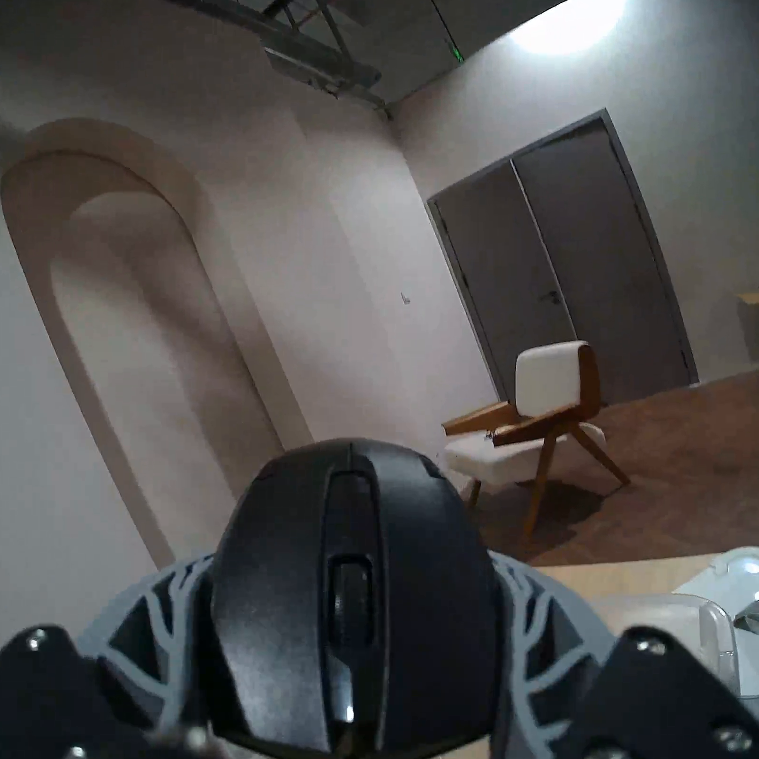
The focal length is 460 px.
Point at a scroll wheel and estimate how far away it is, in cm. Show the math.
Pixel: (350, 577)
Endpoints: (351, 648), (353, 561)
Apparent size = sqrt((353 - 351)**2 + (648 - 561)**2) = 87 px
True size ~ 1.6 cm
Depth = focal length * true size / apparent size = 460 * 1.6 / 87 = 8.5 cm
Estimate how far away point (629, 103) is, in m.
3.067
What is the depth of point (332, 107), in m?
3.273
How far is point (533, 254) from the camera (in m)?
3.817
